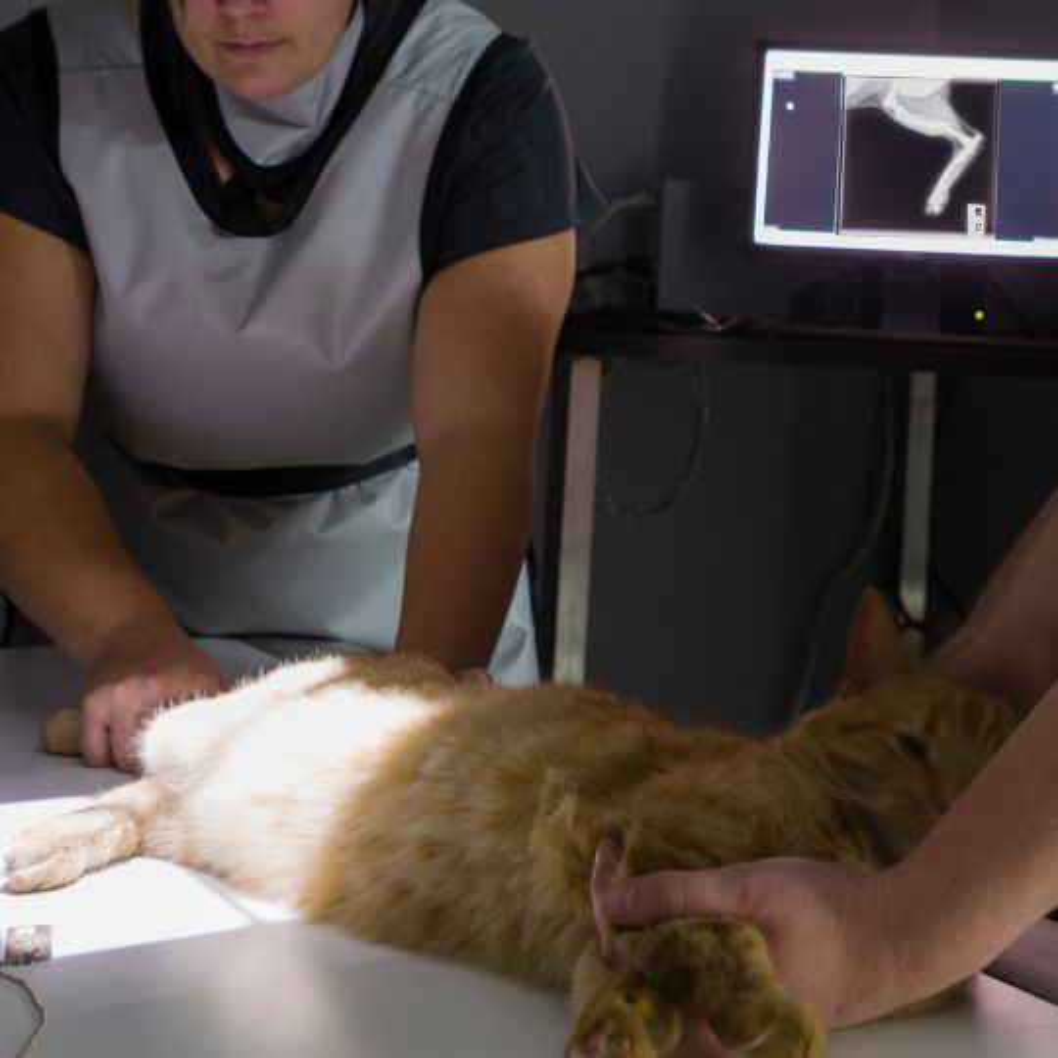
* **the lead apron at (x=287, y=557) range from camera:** 2.5 metres
